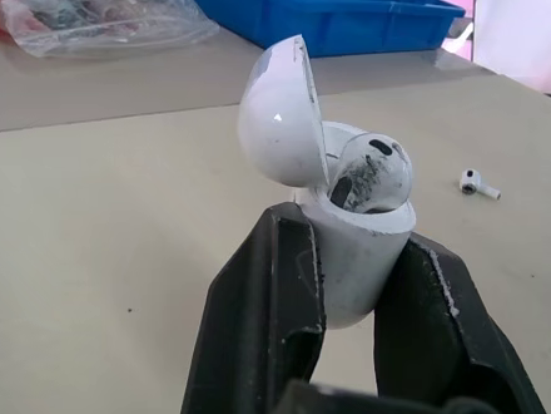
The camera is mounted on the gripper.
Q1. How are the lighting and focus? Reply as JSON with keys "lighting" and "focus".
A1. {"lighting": "adequate indoor light", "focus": "slightly soft"}

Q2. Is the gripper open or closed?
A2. Partly open, gripping something

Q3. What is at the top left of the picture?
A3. It is a clear plastic bag.

Q4. The spot at (x=174, y=131) and the spot at (x=143, y=329): which of them is farther from the lens?
A4. spot at (x=174, y=131)

Q5. For the spot at (x=376, y=15) and the spot at (x=198, y=348), which is farther from the camera?
A5. spot at (x=376, y=15)

Q6. Estimate how far the spot at (x=269, y=171) lies from the earbud case located at (x=363, y=218) in the physical scene. (Unit: millimeters)
A6. 16

Q7. What's the distance from my viewpoint to the earbud case located at (x=363, y=218)? (Unit: millimeters)
A7. 75

